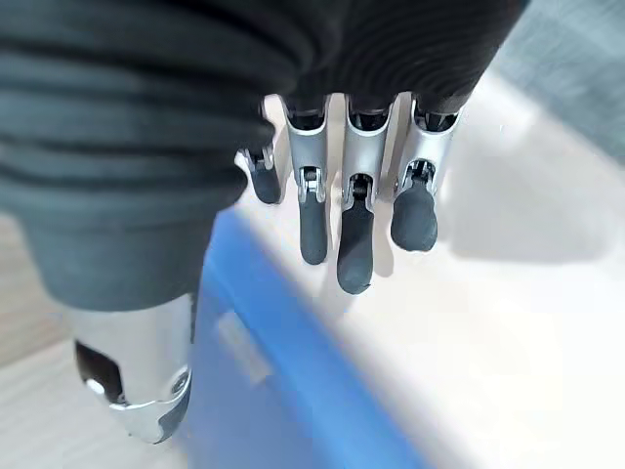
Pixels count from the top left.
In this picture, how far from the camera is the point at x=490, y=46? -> around 66 mm
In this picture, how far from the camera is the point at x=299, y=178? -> around 133 mm
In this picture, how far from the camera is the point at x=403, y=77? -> around 76 mm
